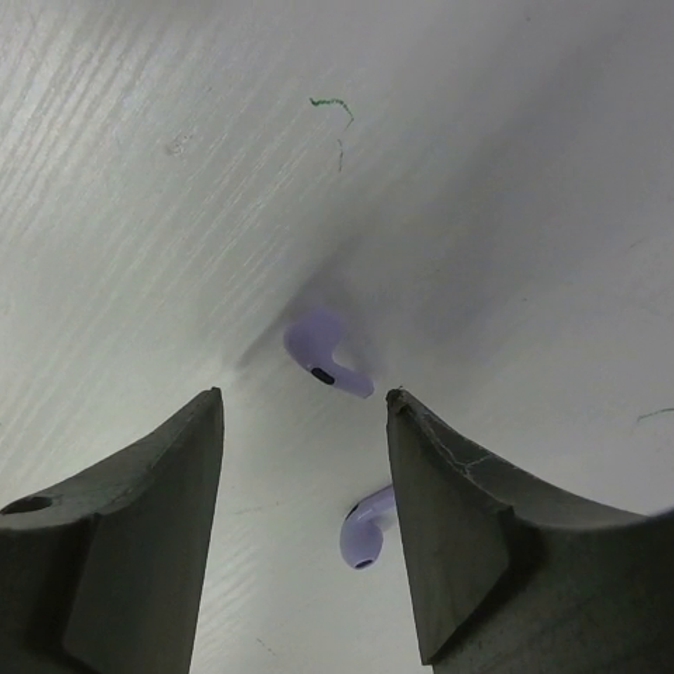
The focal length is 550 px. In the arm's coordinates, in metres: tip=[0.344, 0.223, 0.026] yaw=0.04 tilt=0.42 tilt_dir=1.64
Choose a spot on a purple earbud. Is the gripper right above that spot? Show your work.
Purple earbud: pixel (313, 337)
Where the gripper would land: (305, 375)
Offset right in the picture ≈ 0.002 m
Offset up in the picture ≈ 0.012 m
Picture right, in the arm's axes = (cos(yaw), sin(yaw)) = (cos(0.04), sin(0.04)) = (0.999, 0.040)
Picture up, in the arm's axes = (-sin(yaw), cos(yaw)) = (-0.040, 0.999)
Move = offset right · picture right + offset up · picture up = 0.002 · (0.999, 0.040) + 0.012 · (-0.040, 0.999) = (0.002, 0.012) m
Goal = tip + move = (0.344, 0.223) + (0.002, 0.012) = (0.346, 0.235) m
Length of the move = √(0.002² + 0.012²) = 0.012 m
Lined up (within 0.02 m)? 0.012 < 0.02, so yes
